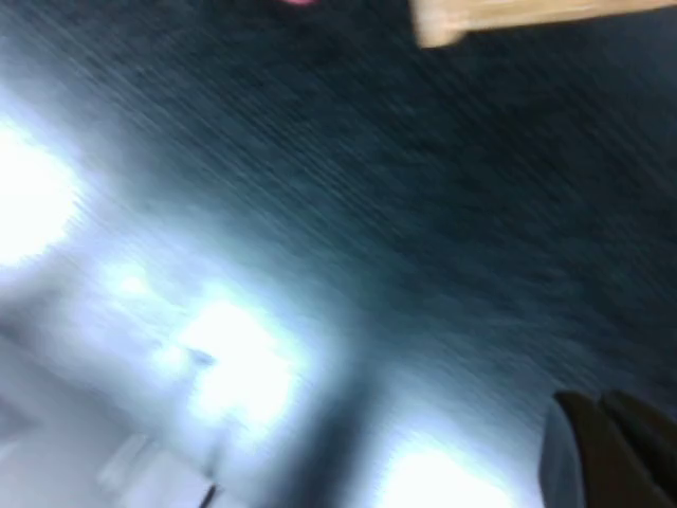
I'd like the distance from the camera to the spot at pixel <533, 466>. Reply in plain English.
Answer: The z-distance from the camera to the spot at pixel <533, 466> is 312 mm.
